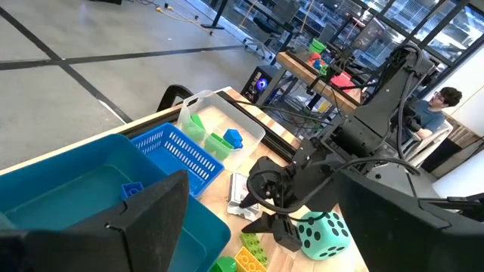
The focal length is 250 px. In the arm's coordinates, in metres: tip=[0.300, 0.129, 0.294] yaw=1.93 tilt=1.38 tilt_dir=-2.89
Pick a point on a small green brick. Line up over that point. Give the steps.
Small green brick: pixel (249, 239)
Spot straight below the gripper: below the image
Offset right in the image ≈ 0.156 m
Offset up in the image ≈ 0.202 m
Image right, in the arm's axes = (cos(yaw), sin(yaw)) = (cos(1.93), sin(1.93)) = (-0.352, 0.936)
Image up, in the arm's axes = (-sin(yaw), cos(yaw)) = (-0.936, -0.352)
Move = offset right * image right + offset up * image up = 0.156 * (-0.352, 0.936) + 0.202 * (-0.936, -0.352) = (-0.244, 0.075) m
Goal = tip + move = (0.300, 0.129) + (-0.244, 0.075) = (0.056, 0.204) m
Distance to move = sqrt((-0.244)^2 + 0.075^2) = 0.255 m
Lined up to begin with (within 0.02 m)? 0.255 >= 0.02, so no
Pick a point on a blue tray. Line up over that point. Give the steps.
Blue tray: pixel (165, 144)
Spot straight below the gripper: below the image
Offset right in the image ≈ -0.054 m
Offset up in the image ≈ 0.351 m
Image right, in the arm's axes = (cos(yaw), sin(yaw)) = (cos(1.93), sin(1.93)) = (-0.352, 0.936)
Image up, in the arm's axes = (-sin(yaw), cos(yaw)) = (-0.936, -0.352)
Move = offset right * image right + offset up * image up = -0.054 * (-0.352, 0.936) + 0.351 * (-0.936, -0.352) = (-0.310, -0.174) m
Goal = tip + move = (0.300, 0.129) + (-0.310, -0.174) = (-0.010, -0.045) m
Distance to move = sqrt((-0.310)^2 + (-0.174)^2) = 0.355 m
Lined up to begin with (within 0.02 m)? 0.355 >= 0.02, so no
